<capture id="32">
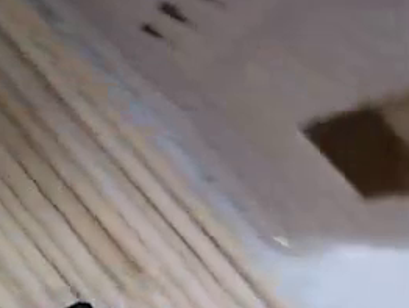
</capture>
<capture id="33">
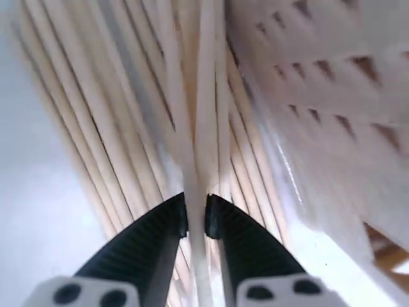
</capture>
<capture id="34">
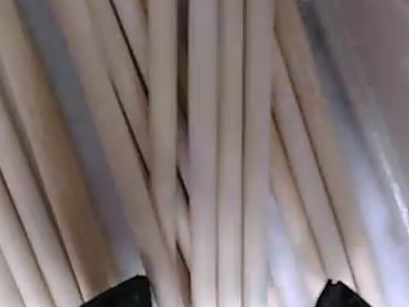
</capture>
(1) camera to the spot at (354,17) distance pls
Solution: About 11.2 cm
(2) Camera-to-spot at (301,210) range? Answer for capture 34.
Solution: About 13.0 cm
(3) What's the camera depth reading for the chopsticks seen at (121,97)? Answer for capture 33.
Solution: About 13.0 cm
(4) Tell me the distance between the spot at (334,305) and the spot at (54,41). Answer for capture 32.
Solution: About 11.7 cm
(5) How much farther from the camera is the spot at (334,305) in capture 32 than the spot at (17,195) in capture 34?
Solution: 10.0 cm
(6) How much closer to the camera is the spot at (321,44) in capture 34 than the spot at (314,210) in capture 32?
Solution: 6.3 cm
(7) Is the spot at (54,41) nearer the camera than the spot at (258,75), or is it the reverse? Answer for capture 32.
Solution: The spot at (258,75)
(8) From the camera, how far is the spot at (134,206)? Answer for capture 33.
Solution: About 14.4 cm
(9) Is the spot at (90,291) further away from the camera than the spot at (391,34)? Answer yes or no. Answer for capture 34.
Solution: Yes
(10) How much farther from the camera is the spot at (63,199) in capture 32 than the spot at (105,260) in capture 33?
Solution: 10.7 cm
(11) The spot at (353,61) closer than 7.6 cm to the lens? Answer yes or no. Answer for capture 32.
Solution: No
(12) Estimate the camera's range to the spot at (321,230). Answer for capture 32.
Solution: About 19.4 cm
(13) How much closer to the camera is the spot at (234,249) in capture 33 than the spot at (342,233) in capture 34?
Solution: 3.9 cm
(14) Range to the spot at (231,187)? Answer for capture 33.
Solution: About 14.8 cm
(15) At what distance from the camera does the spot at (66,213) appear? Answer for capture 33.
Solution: About 14.0 cm
